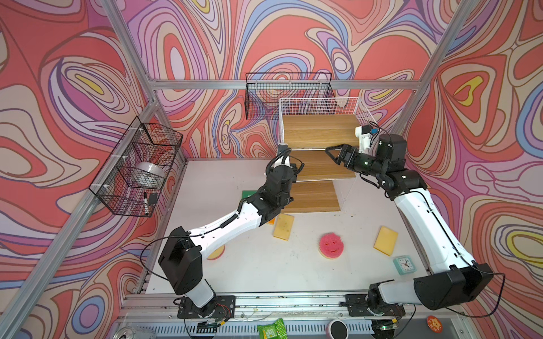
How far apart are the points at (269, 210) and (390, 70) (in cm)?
85.2
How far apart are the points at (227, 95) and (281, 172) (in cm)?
61.7
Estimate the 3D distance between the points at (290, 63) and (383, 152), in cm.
59.1
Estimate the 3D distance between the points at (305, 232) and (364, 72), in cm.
76.0
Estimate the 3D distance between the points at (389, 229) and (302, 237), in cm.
40.2
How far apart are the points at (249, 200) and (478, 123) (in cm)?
78.9
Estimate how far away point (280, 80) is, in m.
0.936
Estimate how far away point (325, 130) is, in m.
0.747
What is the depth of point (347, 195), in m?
0.973
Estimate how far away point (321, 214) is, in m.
0.997
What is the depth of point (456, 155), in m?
0.766
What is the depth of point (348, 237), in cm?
91.7
